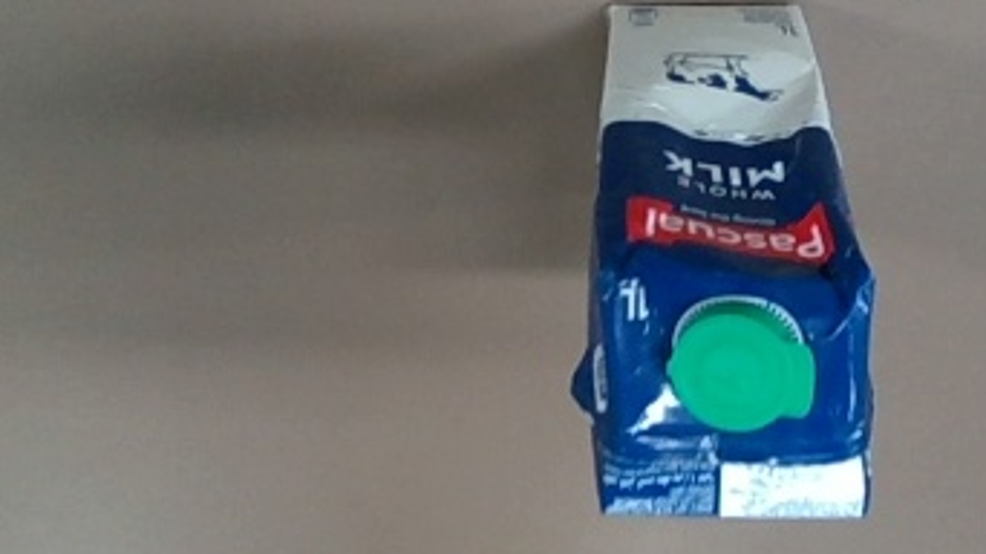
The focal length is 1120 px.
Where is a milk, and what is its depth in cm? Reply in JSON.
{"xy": [722, 298], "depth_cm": 27.1}
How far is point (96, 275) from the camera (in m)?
0.498
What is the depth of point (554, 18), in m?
0.438
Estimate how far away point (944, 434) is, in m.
0.524
